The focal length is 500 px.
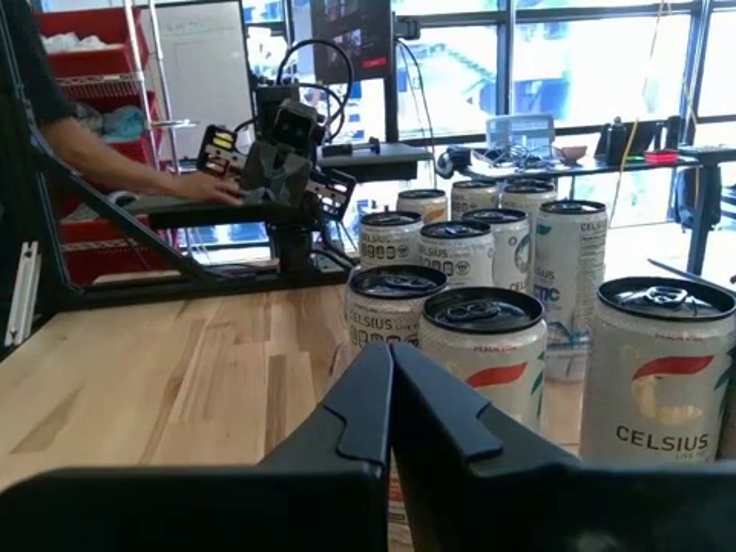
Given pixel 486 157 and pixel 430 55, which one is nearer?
pixel 486 157

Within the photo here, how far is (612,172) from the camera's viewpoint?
2537 mm

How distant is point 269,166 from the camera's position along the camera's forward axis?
545mm

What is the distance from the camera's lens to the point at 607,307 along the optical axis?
0.224 meters

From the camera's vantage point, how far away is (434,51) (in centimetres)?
348.0

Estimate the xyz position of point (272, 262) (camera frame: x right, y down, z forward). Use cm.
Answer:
(-16.1, -2.2, 82.7)

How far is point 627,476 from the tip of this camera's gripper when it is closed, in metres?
0.075

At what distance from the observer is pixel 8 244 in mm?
741

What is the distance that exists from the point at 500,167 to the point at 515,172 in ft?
0.573

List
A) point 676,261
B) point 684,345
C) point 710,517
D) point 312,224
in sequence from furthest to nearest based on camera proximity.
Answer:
1. point 676,261
2. point 312,224
3. point 684,345
4. point 710,517

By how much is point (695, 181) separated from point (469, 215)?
387.6 cm

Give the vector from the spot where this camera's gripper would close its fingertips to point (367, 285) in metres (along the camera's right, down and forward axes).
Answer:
(-0.007, -0.013, 0.156)

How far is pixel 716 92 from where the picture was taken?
155.76 inches

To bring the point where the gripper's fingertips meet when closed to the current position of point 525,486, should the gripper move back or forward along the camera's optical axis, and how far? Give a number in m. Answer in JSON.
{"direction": "back", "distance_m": 0.065}

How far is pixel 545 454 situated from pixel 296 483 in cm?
3.8

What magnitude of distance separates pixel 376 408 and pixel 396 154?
1.230 meters

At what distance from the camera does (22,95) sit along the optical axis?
0.636m

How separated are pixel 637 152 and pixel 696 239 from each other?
0.898m

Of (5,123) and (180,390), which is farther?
(5,123)

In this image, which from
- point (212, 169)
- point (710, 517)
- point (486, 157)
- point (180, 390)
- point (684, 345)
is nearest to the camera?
point (710, 517)

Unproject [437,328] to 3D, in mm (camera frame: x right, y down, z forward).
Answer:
(29, 22, 210)

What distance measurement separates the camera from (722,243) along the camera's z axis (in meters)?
3.666

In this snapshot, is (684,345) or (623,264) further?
(623,264)

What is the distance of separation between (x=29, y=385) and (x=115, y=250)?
1.962m

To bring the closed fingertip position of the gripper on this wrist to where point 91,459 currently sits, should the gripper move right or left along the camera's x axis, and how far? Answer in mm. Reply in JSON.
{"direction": "left", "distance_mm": 228}

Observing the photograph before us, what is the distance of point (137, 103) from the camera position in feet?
7.408

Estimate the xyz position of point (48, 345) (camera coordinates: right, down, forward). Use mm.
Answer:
(-400, 87, 602)
